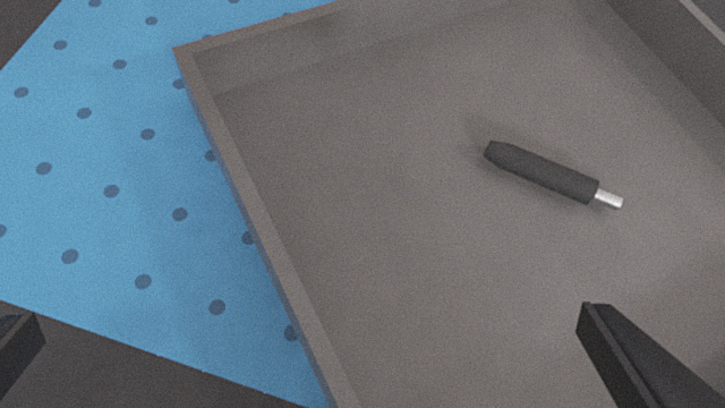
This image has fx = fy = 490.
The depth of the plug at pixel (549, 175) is 176 mm.
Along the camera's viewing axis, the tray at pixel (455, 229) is 172 mm out.
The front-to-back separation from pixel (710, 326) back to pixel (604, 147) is 29 mm.
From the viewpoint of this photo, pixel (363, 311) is 156 mm away.
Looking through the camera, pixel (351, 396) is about 123 mm away.
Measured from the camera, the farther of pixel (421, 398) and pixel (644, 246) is pixel (644, 246).
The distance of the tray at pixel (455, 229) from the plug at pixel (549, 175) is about 39 mm.
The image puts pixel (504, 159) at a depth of 178 mm.
